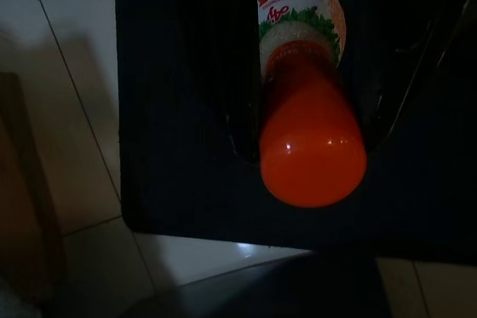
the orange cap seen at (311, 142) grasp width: 2.0 centimeters
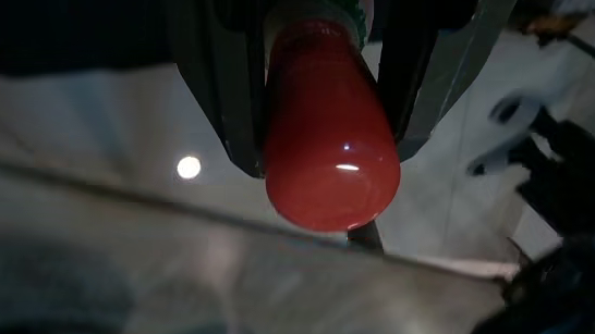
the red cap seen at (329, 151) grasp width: 2.2 centimeters
